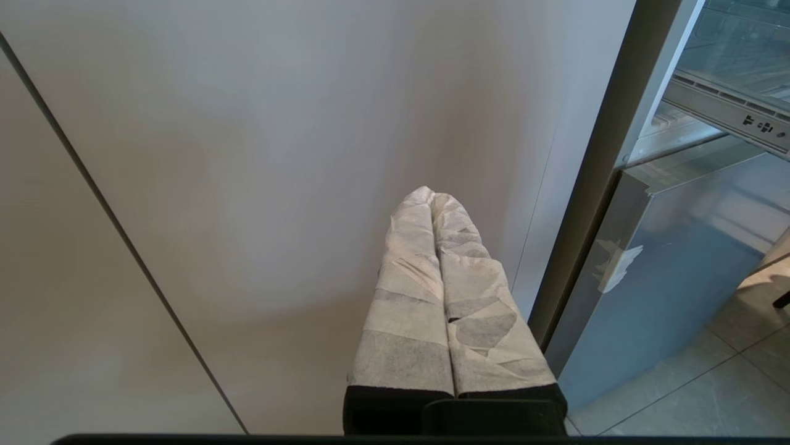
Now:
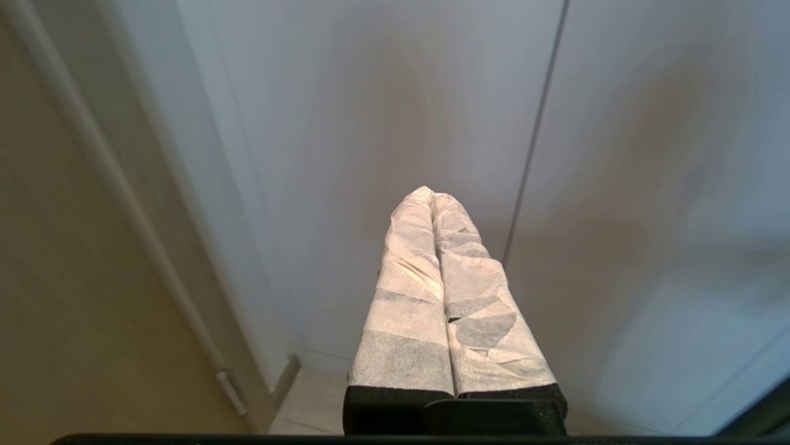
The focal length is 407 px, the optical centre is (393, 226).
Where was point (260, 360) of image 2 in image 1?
out of view
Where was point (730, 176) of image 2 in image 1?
[531, 183]
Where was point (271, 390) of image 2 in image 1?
out of view
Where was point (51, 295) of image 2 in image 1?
out of view
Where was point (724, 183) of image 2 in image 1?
[529, 191]
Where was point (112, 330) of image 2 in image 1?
out of view
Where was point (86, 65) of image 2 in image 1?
out of view
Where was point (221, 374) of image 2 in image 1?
out of view
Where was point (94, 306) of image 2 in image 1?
out of view
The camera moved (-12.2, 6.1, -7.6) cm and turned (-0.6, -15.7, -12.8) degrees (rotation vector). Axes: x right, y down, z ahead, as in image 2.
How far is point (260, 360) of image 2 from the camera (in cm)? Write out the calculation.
In image 1: out of view, so can't triangulate
Estimated depth ≈ 94.3 cm
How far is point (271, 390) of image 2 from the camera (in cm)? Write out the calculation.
In image 1: out of view, so can't triangulate
Estimated depth ≈ 103.0 cm
